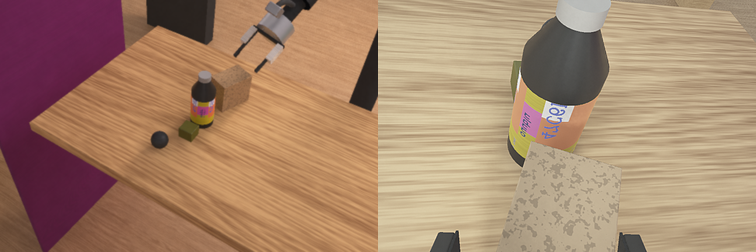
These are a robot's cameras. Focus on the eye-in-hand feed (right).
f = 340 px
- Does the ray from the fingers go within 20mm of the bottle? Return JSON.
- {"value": false}
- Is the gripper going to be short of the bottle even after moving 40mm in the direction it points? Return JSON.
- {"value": true}
